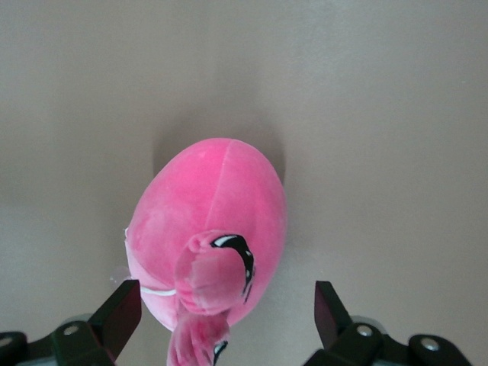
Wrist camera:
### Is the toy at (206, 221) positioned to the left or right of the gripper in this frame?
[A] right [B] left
[B] left

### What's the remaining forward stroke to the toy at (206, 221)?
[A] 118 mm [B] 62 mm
[B] 62 mm

